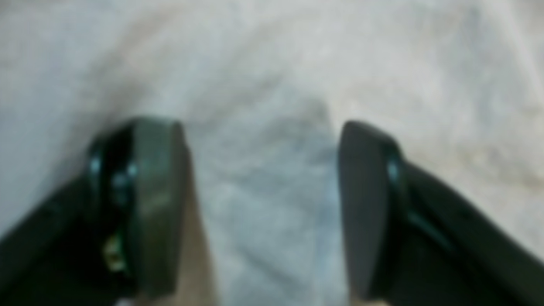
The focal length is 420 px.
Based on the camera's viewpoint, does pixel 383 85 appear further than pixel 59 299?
Yes

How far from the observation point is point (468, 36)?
12.3cm

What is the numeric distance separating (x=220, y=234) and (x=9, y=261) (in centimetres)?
5.2

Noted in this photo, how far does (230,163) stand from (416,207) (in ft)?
0.159

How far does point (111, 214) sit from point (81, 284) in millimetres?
14

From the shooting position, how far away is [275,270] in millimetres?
108

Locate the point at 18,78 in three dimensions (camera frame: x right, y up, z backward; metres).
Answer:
(-0.064, 0.019, -0.106)

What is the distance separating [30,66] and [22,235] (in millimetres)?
55

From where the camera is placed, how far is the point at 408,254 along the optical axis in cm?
8.4

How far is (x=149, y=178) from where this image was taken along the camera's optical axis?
0.273ft

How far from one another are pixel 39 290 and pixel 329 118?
0.253ft

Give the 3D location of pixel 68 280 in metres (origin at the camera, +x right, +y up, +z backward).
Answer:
(-0.037, -0.023, -0.074)

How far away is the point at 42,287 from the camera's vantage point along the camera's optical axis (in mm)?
67

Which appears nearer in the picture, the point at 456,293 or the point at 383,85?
the point at 456,293

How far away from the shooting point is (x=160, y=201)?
0.275ft

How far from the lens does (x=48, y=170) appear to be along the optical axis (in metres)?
0.103

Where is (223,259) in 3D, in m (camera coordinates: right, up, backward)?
(-0.013, -0.027, -0.108)

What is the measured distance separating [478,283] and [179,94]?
8.0 cm

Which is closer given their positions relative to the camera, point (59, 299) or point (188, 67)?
point (59, 299)

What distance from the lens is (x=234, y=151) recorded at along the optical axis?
0.362 feet

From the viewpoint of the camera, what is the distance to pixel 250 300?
4.21 inches
